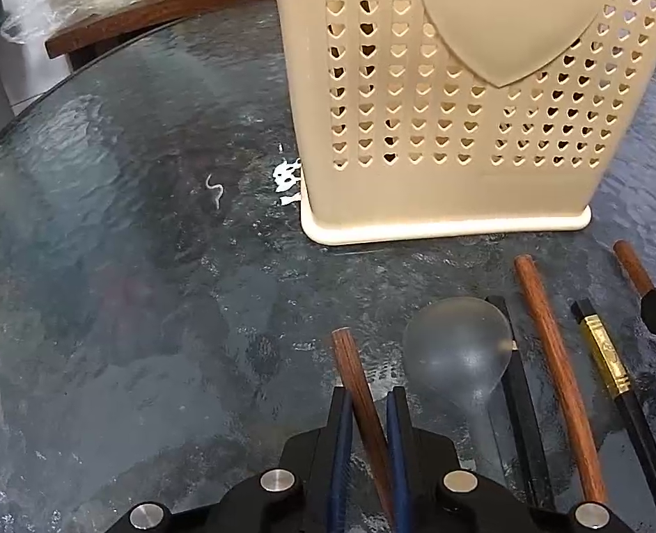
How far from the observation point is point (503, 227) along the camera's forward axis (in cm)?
17.2

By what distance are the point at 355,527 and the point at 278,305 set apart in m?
0.084

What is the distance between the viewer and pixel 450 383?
0.132m

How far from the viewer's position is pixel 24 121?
0.311 m

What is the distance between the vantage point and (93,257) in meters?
0.185

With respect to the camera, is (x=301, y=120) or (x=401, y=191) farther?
(x=401, y=191)

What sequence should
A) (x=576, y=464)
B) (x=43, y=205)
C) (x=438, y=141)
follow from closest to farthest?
1. (x=576, y=464)
2. (x=438, y=141)
3. (x=43, y=205)

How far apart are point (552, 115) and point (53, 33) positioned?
783 millimetres

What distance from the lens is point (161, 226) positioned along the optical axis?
0.193 metres

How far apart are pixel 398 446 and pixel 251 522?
1.49 inches

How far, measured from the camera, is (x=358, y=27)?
0.106 metres

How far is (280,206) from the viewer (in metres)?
0.195

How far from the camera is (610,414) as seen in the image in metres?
0.118

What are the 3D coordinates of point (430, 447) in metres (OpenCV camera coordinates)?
(0.023, 0.041, 0.088)

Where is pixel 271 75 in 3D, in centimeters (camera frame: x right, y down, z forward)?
(-4.4, -14.2, 29.4)

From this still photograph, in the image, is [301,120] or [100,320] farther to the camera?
[100,320]

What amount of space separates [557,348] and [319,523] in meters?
0.105

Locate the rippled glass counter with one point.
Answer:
(93,267)
